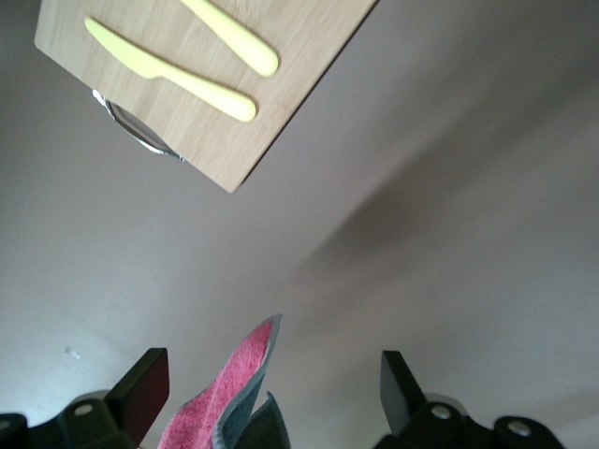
Query: What is the depth gap between the gripper fingertips and the wooden board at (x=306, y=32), along the approach direction only?
Result: 15.2 centimeters
Query: wrist view, how much up or down to line the jaws with the wooden board?
Result: 20.0 centimeters up
Query: To get my fingers lined up with the wooden board, which way and how far do I move sideways?
Result: 1.6 centimeters to the right
